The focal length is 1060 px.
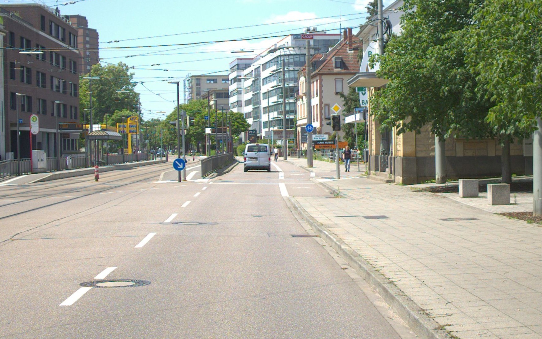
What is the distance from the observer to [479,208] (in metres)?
25.4

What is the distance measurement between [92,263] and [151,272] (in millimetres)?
1627

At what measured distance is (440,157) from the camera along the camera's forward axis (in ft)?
129

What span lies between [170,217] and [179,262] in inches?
383

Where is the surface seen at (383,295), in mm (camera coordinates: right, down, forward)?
(1216, 1349, 11432)

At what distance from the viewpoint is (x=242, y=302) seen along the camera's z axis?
35.2 feet

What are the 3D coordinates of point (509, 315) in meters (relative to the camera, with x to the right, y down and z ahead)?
(2.03, 1.23, 8.98)

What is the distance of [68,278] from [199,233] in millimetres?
6964

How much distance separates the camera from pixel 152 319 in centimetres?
948

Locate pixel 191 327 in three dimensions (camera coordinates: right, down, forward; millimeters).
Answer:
(-686, 1353, 9136)

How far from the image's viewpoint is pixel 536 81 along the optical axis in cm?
2025

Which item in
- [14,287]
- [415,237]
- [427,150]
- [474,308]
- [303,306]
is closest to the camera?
[474,308]

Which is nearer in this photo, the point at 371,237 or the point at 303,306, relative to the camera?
the point at 303,306

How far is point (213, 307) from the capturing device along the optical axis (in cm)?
1036

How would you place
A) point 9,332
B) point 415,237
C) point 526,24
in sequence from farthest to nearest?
point 526,24, point 415,237, point 9,332

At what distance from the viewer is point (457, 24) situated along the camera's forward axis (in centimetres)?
3255

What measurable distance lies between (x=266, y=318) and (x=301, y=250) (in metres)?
6.88

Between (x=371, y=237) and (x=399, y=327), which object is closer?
(x=399, y=327)

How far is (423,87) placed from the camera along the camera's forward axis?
1264 inches

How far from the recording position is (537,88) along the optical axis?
19901 millimetres

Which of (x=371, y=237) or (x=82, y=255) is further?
(x=371, y=237)

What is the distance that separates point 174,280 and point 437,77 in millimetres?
21847

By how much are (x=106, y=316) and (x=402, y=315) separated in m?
2.79
